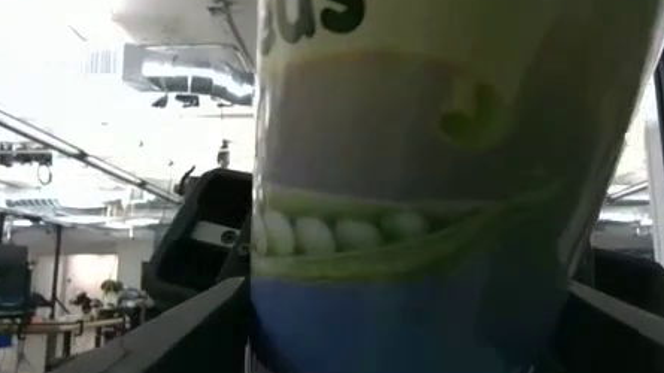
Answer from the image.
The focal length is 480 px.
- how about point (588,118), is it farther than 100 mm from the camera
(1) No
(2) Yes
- (1)
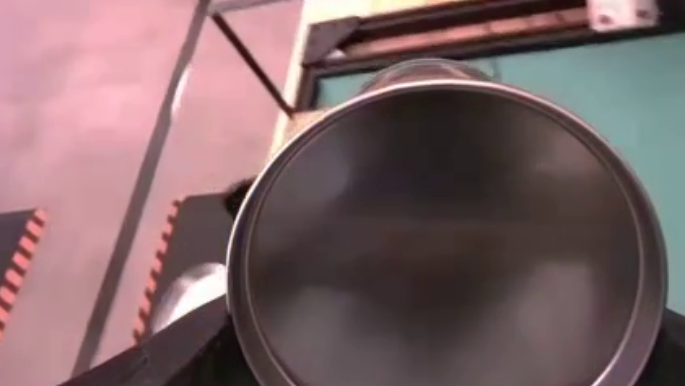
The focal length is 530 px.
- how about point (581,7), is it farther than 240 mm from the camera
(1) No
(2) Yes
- (2)
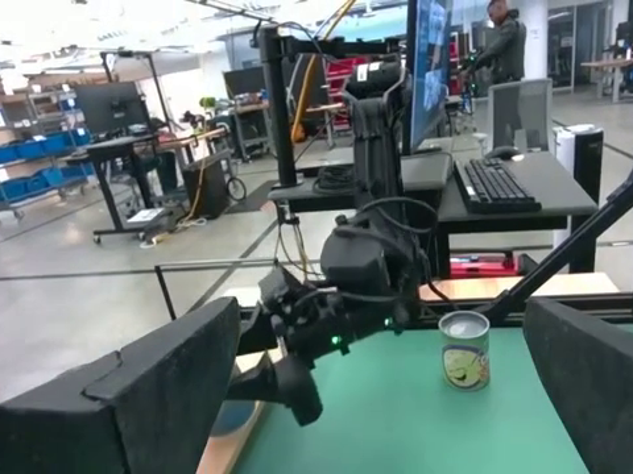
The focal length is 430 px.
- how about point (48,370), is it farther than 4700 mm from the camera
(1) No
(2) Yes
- (1)
